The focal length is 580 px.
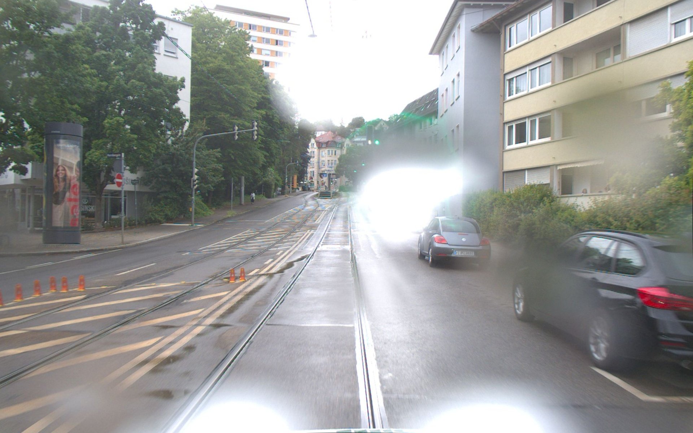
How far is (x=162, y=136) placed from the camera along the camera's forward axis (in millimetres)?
35802

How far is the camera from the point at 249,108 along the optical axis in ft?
186

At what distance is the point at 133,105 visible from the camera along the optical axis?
33.4m

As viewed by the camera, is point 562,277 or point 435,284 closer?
point 562,277

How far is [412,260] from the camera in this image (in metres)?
19.0

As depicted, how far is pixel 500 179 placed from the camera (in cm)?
3448

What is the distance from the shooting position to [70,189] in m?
24.2

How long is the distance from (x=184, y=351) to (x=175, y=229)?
29760 millimetres

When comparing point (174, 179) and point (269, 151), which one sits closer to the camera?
point (174, 179)

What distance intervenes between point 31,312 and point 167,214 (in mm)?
31472

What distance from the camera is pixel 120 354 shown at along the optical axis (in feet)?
20.8

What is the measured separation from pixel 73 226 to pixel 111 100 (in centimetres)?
1158

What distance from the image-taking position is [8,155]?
24378 millimetres

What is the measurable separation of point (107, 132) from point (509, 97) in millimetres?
23058

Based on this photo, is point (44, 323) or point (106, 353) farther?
point (44, 323)

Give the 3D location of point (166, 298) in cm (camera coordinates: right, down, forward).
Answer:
(-334, 148, 1050)

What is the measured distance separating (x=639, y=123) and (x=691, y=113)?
9.92 metres

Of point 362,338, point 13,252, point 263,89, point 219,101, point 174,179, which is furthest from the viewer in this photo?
point 263,89

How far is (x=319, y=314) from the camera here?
895 cm

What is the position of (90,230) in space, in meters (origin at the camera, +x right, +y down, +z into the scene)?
(-16.05, 0.99, 35.65)

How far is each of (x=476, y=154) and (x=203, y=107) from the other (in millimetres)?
31156

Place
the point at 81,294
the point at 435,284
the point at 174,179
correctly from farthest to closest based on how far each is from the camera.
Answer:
the point at 174,179 → the point at 435,284 → the point at 81,294

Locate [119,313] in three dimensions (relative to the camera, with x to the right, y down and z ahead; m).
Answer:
(-3.58, 1.47, 8.96)
